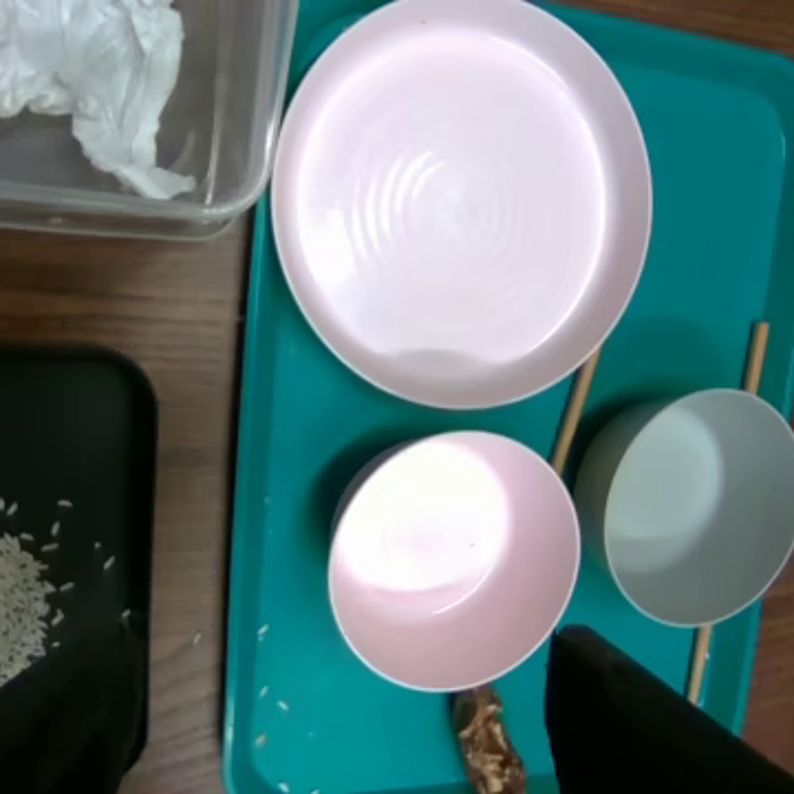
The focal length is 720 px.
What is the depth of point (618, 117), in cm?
34.0
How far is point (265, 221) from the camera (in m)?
0.310
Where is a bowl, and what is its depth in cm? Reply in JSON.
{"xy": [455, 550], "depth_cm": 36.3}
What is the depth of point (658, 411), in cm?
34.3
